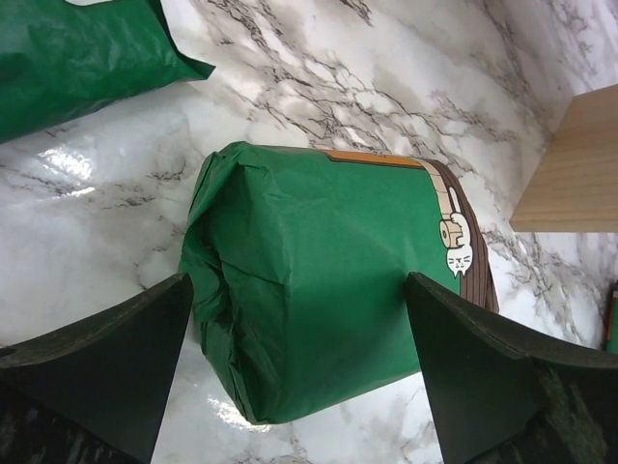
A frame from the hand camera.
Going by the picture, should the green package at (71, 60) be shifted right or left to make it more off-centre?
left
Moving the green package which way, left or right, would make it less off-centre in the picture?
right
